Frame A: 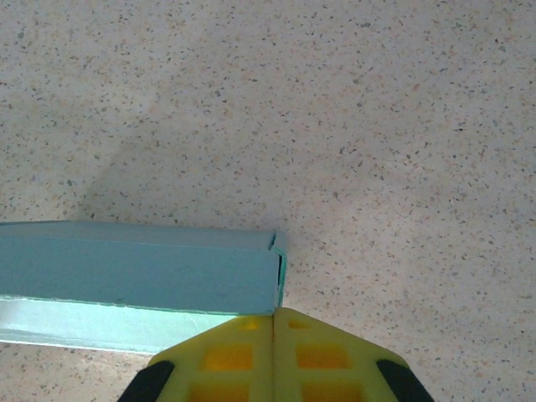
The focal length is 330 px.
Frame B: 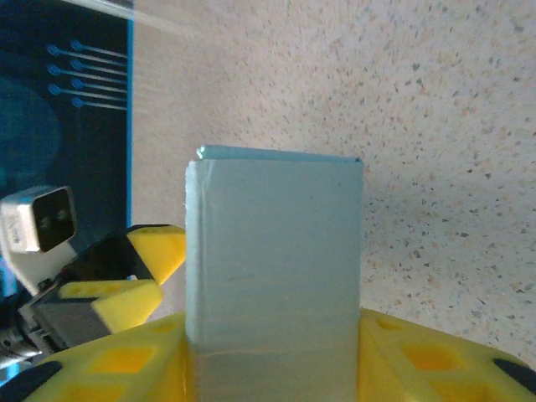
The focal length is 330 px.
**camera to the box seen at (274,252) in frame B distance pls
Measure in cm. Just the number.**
7.5

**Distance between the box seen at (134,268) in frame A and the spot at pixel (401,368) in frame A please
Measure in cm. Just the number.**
7.4

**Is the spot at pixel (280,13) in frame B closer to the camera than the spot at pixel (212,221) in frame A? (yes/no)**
no

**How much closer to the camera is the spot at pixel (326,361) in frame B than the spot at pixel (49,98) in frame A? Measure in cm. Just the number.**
16.1

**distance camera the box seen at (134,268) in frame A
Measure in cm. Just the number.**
9.6

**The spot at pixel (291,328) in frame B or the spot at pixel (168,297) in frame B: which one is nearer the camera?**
spot at pixel (291,328) in frame B

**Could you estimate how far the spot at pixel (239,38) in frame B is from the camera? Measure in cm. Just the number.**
33.1

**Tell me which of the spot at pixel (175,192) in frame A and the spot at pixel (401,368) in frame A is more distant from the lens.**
spot at pixel (175,192) in frame A

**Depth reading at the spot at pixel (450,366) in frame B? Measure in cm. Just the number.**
6.5

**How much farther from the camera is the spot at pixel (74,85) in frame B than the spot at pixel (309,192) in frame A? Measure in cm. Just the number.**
42.3

